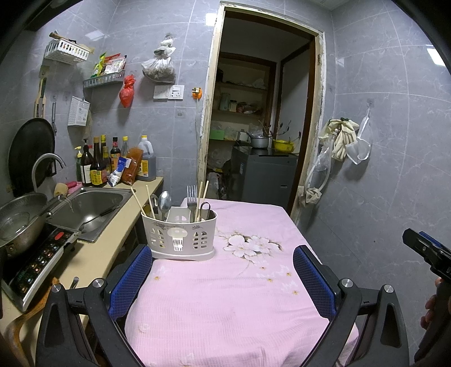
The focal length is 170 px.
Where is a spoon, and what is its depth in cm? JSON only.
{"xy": [165, 203], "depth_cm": 44.5}
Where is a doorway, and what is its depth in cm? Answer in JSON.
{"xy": [260, 112], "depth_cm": 211.5}
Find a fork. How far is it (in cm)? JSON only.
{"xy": [190, 203], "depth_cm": 44.5}
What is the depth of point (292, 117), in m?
1.577
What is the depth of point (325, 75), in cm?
81.2
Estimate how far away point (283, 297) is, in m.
0.339
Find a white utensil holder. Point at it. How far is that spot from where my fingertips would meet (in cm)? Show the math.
Where the fingertips would meet: at (222, 241), depth ≈ 13.1 cm
White utensil holder: at (179, 240), depth ≈ 40.4 cm
Forward = object depth - fingertip depth = 40.4 - 13.1 = 27.3 cm
Right of the fingertips ≈ -10.5 cm
Down from the fingertips ≈ 7.1 cm
Distance = √(forward² + right² + down²) = √(27.3² + (-10.5)² + 7.1²) = 30.1 cm
